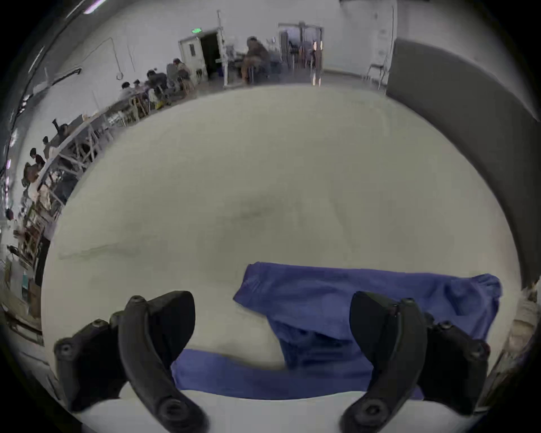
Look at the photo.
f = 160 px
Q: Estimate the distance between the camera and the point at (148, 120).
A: 65.2 cm
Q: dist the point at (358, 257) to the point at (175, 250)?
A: 25.5 cm
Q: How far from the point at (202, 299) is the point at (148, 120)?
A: 104.0 cm
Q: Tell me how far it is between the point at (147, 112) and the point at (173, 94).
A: 92.3 cm
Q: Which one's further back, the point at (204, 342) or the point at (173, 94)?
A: the point at (173, 94)
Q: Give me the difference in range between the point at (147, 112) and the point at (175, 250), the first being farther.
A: 263.5 cm
